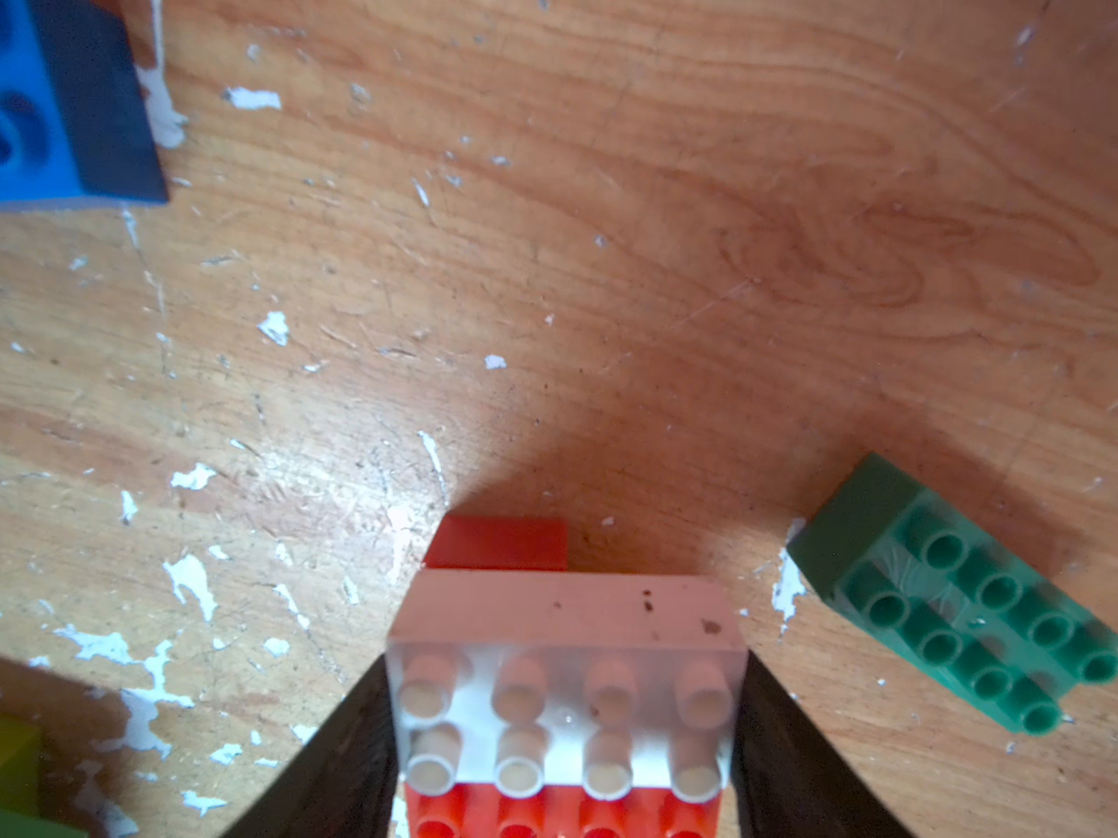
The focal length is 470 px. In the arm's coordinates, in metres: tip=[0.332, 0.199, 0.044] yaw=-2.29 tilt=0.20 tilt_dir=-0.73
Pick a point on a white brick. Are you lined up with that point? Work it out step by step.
White brick: at (564, 618)
Where the gripper would land: (571, 677)
Gap right in the image: about -0.001 m
Gap up in the image: about 0.018 m
Image right, in the arm's axes = (cos(yaw), sin(yaw)) = (cos(-2.29), sin(-2.29)) = (-0.659, -0.752)
Image up, in the arm's axes = (-sin(yaw), cos(yaw)) = (0.752, -0.659)
Move = gap right * image right + gap up * image up = -0.001 * (-0.659, -0.752) + 0.018 * (0.752, -0.659) = (0.014, -0.011) m
Goal = tip + move = (0.332, 0.199) + (0.014, -0.011) = (0.346, 0.188) m
Length of the move = sqrt(0.014^2 + (-0.011)^2) = 0.018 m
Lined up (within 0.02 m)? 0.018 < 0.02, so yes
